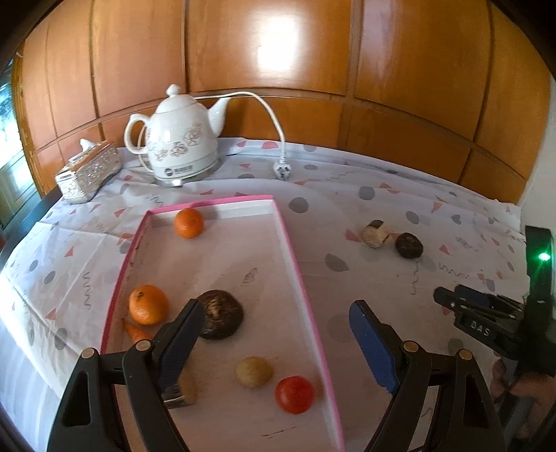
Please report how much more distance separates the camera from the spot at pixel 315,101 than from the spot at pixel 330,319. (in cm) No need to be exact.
20 centimetres

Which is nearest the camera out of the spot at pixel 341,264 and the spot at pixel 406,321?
the spot at pixel 406,321

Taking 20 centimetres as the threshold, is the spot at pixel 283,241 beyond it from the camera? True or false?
true

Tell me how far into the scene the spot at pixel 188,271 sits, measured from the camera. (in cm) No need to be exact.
22 centimetres

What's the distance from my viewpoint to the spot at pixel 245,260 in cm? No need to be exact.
24 centimetres

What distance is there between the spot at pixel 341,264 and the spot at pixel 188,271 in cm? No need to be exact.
18 centimetres

